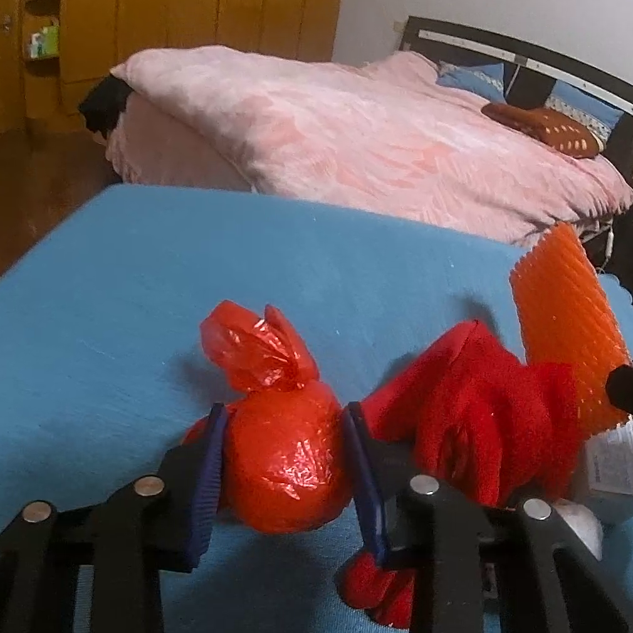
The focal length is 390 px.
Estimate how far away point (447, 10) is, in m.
1.812
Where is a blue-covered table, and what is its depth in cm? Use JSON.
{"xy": [85, 363], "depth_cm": 17.9}
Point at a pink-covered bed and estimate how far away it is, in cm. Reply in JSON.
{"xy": [380, 138], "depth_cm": 50.2}
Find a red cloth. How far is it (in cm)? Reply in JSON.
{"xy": [474, 420], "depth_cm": 12.6}
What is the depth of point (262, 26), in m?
2.389
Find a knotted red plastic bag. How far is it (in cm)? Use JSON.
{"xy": [286, 464], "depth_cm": 9.8}
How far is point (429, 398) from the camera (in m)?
0.148
